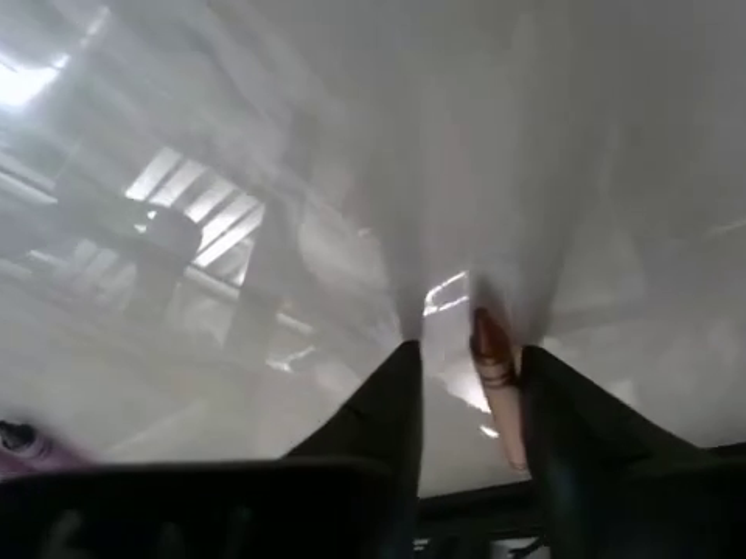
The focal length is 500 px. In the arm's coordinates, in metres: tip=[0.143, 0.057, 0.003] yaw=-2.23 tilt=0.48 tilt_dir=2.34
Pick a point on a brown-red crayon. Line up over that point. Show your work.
Brown-red crayon: pixel (493, 373)
Where the gripper would land: (474, 349)
Offset right in the image ≈ 0.003 m
Offset up in the image ≈ -0.001 m
Image right, in the arm's axes = (cos(yaw), sin(yaw)) = (cos(-2.23), sin(-2.23)) = (-0.612, -0.790)
Image up, in the arm's axes = (-sin(yaw), cos(yaw)) = (0.790, -0.612)
Move = offset right × image right + offset up × image up = 0.003 × (-0.612, -0.790) + (-0.001) × (0.790, -0.612) = (-0.003, -0.002) m
Goal = tip + move = (0.143, 0.057) + (-0.003, -0.002) = (0.140, 0.055) m
Distance to move = √((-0.003)² + (-0.002)²) = 0.004 m
Already lined up (within 0.02 m)? 0.004 < 0.02, so yes
